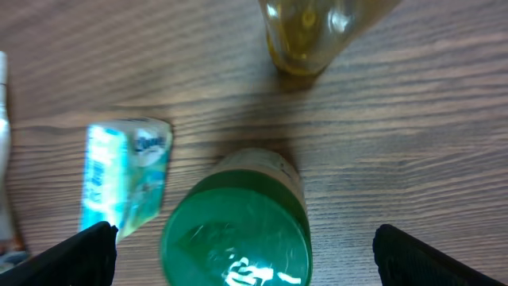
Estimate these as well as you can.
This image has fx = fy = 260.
**Would a person facing the camera see the green-lidded jar at (235, 242) to the right of the teal packet at (128, 142)?**
no

**To shrink the gap between the green-lidded jar at (235, 242) and the teal packet at (128, 142), which way in the picture should the green-lidded jar at (235, 242) be slid, left or right?**
left

